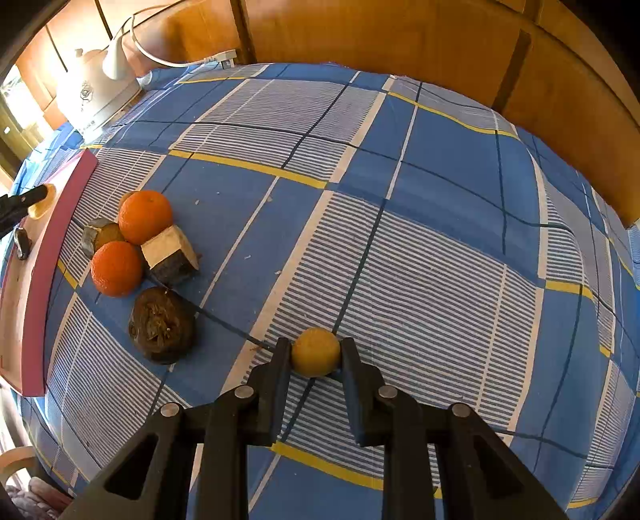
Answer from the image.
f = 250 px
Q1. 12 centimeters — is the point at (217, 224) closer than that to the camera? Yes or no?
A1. No

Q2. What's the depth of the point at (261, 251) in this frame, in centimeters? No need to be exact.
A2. 15 centimeters

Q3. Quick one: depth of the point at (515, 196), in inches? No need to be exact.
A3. 6 inches

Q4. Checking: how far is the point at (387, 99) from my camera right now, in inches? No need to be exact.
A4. 8 inches

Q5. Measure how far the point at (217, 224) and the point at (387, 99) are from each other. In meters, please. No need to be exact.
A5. 0.21 meters

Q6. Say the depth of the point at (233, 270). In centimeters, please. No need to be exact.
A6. 14 centimeters

